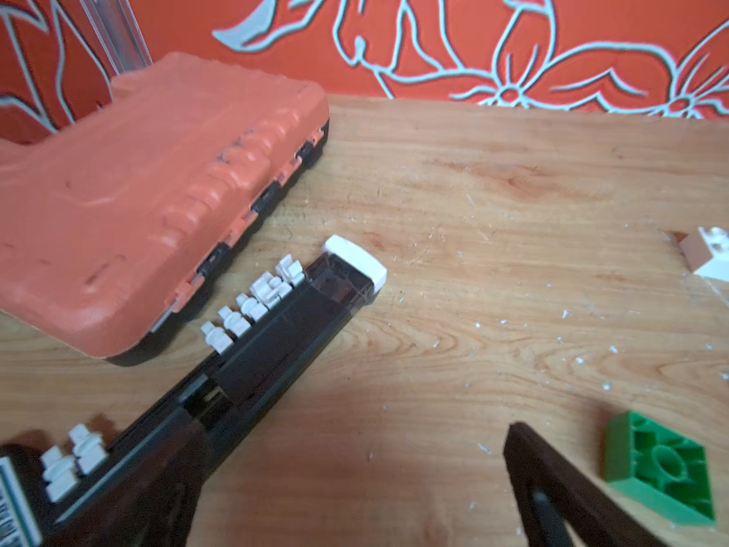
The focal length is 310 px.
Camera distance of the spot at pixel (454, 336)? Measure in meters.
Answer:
I'd say 0.20 meters.
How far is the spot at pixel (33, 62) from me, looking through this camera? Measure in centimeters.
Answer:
Approximately 27 centimeters.
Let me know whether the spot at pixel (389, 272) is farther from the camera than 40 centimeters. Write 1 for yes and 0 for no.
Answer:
0
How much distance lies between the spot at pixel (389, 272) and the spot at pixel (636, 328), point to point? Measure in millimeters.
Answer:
The distance is about 169 millimeters.
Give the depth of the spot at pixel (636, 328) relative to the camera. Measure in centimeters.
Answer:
Close to 22 centimeters.
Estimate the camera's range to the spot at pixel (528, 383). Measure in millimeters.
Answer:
The camera is 189 millimeters from the spot at pixel (528, 383).
